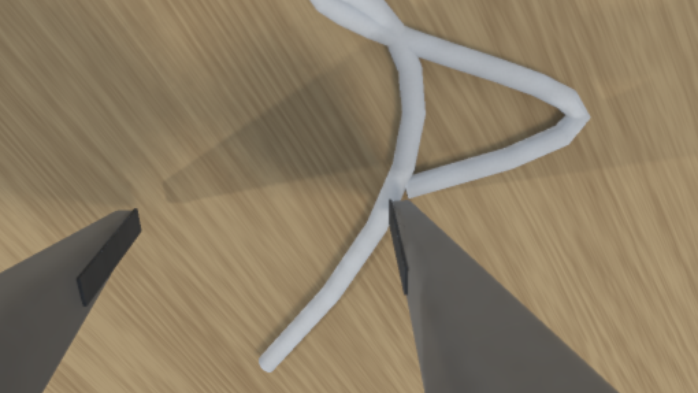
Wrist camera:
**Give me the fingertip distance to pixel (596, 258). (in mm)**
approximately 115 millimetres

